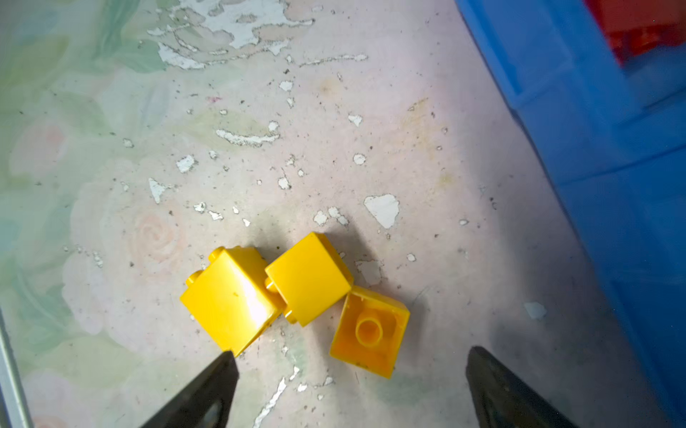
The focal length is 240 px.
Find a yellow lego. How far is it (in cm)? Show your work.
Location: (368, 339)
Opposite edges: (339, 321), (401, 341)
Span in the image = √((401 − 339)² + (341 − 321)²) = 65 px
Actual span ≈ 3.2 cm
Distance = focal length × actual span ÷ span in the image = 240 × 3.2 ÷ 65 = 11.8 cm
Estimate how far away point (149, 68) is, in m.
0.161
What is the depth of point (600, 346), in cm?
13.3
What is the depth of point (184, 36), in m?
0.161
